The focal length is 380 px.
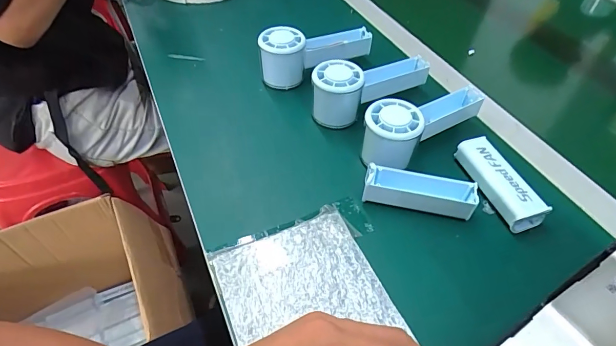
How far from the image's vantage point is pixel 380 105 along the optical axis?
0.38 metres

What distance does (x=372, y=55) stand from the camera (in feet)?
1.74

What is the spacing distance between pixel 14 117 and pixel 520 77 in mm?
1627

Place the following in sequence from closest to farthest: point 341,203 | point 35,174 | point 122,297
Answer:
point 341,203
point 35,174
point 122,297

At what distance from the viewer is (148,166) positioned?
4.119ft

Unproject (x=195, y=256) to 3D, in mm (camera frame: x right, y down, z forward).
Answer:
(-335, 248, 1132)

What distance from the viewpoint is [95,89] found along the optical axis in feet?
2.21

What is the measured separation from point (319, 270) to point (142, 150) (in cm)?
56.7

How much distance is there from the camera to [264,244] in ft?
1.11

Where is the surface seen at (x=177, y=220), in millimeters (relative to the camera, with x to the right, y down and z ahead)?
(-423, 155, 1228)

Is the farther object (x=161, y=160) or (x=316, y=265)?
(x=161, y=160)

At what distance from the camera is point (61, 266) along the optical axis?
863mm

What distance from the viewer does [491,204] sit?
0.37m

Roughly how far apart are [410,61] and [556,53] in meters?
1.21

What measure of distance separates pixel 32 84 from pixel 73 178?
0.25m

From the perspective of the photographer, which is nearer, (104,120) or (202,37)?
(202,37)

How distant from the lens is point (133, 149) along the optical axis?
0.75m

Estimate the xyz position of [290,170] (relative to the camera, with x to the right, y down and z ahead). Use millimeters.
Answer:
(-31, -4, 690)

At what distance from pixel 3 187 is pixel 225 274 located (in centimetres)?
69.3

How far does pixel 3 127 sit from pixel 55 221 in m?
0.19

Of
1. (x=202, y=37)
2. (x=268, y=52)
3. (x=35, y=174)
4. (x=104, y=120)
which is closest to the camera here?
(x=268, y=52)

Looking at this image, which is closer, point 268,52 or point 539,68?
point 268,52

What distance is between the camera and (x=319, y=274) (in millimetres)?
319
